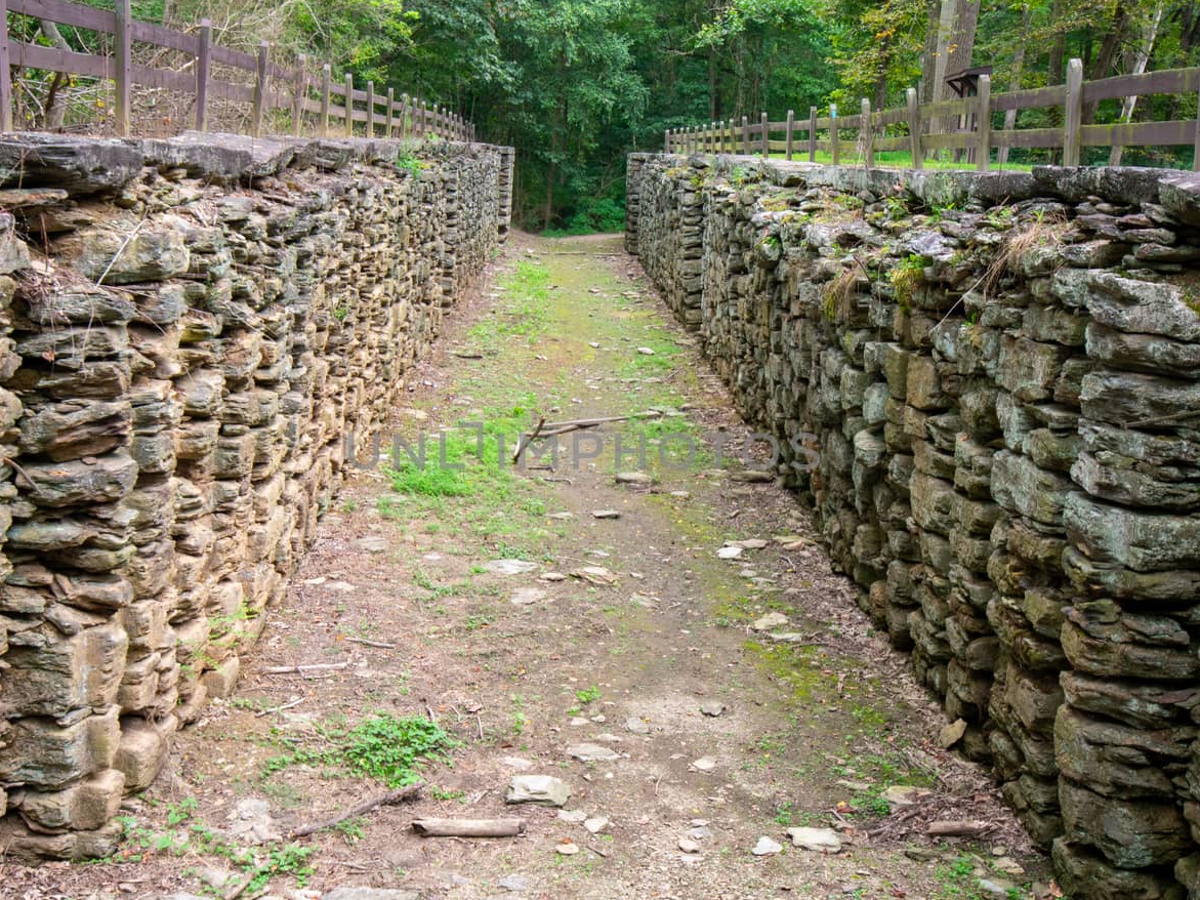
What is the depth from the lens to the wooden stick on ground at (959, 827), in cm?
550.4
